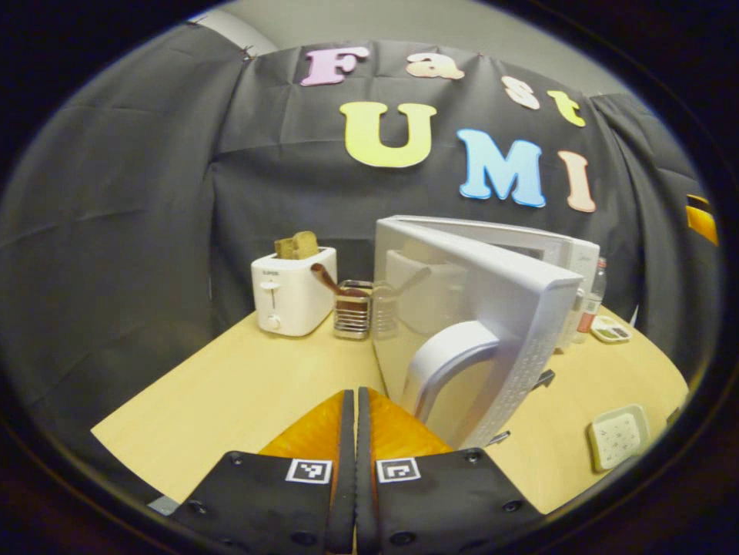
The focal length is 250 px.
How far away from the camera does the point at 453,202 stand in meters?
0.826

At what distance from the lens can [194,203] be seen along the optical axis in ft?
2.281

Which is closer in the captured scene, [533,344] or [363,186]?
[533,344]

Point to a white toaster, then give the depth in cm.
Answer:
(292, 297), 47.5 cm

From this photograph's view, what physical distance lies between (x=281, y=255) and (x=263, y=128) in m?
0.678

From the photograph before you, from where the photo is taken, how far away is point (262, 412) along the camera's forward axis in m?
0.273

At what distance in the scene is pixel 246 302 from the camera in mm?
946

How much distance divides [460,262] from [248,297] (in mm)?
977

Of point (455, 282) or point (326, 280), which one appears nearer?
point (455, 282)

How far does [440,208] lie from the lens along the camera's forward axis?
2.745 ft

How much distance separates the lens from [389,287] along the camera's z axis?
334 millimetres

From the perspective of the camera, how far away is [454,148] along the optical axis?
0.767 metres

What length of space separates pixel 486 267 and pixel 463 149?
0.889 metres

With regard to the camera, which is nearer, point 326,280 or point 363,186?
point 326,280

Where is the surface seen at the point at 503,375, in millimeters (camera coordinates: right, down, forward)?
(69, 56, 103)

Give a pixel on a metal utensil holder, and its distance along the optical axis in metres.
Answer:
(354, 308), 0.512 metres

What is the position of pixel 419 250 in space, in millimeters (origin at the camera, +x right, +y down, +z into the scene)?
(46, -27, 219)

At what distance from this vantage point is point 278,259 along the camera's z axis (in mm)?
532

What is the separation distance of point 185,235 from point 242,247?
24.1 cm

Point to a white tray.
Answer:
(620,435)
